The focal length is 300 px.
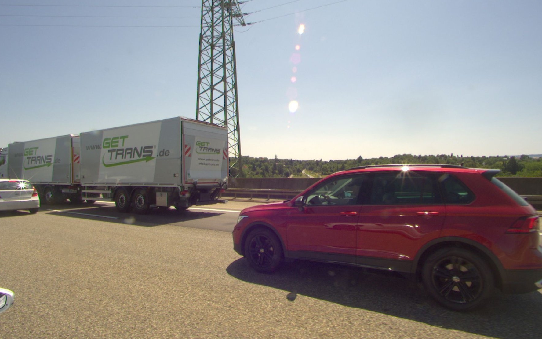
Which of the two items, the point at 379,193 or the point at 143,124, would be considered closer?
the point at 379,193

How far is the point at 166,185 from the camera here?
38.2 feet

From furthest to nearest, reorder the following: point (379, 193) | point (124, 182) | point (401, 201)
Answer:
point (124, 182)
point (379, 193)
point (401, 201)

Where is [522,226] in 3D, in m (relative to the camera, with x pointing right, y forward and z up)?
(2.59, 3.00, -0.56)

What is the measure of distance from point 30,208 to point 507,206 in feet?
54.7

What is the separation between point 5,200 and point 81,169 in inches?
132

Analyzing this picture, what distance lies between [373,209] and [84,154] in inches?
603

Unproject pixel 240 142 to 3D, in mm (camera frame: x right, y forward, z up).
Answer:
(-5833, 57366, 4975)

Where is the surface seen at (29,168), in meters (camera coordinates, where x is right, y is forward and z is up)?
(-14.45, 18.44, 0.06)

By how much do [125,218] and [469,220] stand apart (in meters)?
11.2

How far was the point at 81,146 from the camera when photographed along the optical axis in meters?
15.2

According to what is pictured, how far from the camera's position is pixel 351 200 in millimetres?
4558

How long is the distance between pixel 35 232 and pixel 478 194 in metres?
10.5

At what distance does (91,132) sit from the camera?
14.5 m

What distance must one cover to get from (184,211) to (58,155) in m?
8.50

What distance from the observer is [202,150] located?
1195 cm

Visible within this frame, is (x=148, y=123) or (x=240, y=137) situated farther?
(x=240, y=137)

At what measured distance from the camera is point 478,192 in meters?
3.32

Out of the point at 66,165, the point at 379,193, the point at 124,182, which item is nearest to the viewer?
the point at 379,193

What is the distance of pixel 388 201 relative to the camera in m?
3.74

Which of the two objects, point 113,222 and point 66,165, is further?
point 66,165

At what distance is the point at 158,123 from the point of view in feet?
39.1

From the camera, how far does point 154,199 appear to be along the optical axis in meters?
12.5
